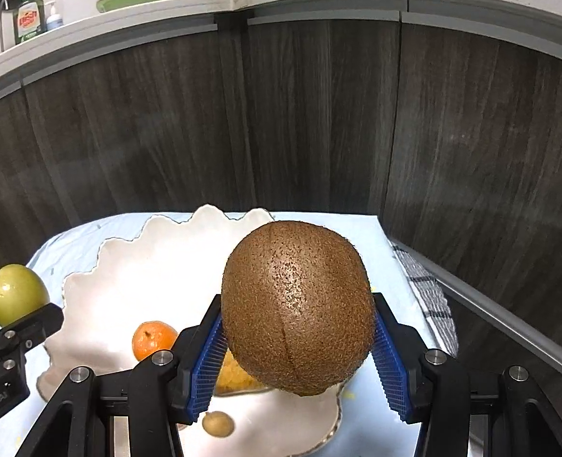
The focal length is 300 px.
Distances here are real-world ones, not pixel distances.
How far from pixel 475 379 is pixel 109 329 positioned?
0.310m

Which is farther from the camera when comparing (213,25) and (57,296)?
(213,25)

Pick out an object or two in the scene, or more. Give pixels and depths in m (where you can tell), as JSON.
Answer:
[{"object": "bowl", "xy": [149, 270], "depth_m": 0.305}, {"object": "brown kiwi", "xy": [297, 306], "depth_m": 0.086}, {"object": "orange tangerine", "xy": [154, 340], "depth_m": 0.223}, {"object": "small tan fruit", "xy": [219, 422], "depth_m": 0.183}, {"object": "checked towel", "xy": [431, 304], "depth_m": 0.278}, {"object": "green fruit", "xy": [17, 294]}]

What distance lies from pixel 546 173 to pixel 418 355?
0.269 m

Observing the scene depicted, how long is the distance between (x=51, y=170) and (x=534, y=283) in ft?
2.502

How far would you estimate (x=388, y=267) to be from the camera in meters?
0.316

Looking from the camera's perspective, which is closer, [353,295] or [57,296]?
[353,295]

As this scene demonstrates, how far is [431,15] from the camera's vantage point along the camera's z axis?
22.7 centimetres

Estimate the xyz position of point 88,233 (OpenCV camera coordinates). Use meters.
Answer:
(-0.312, 0.010, 0.408)

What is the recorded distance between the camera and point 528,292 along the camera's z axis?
26.1 cm

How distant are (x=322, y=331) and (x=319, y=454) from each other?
16.9cm

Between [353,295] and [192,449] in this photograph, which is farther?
[192,449]

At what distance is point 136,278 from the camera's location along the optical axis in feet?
0.974

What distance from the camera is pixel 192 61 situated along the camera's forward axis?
0.498 meters

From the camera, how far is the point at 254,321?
0.289 ft

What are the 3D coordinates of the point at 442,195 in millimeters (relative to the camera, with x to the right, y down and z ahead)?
(198, -40, 326)

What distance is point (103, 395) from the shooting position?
0.064m

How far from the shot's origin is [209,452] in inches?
6.83
